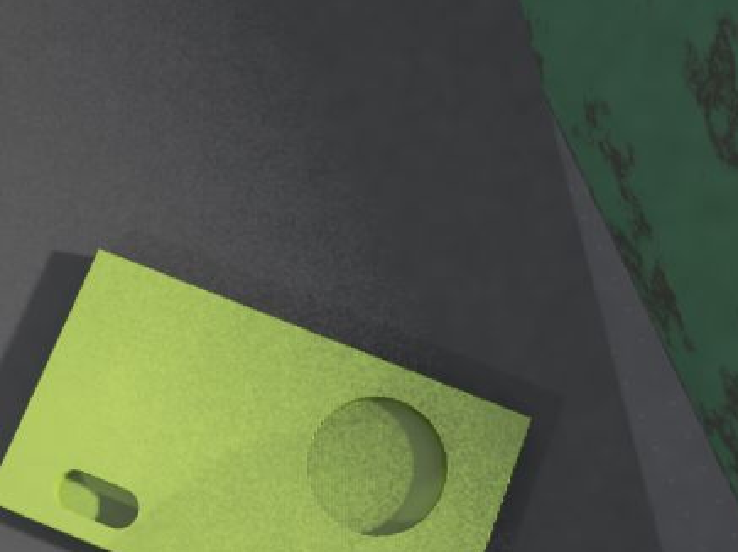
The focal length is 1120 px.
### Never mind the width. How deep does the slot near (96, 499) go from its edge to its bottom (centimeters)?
1 cm

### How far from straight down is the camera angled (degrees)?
16°

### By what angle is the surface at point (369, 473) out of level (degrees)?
0°

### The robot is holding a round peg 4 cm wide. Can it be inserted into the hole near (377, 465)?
yes

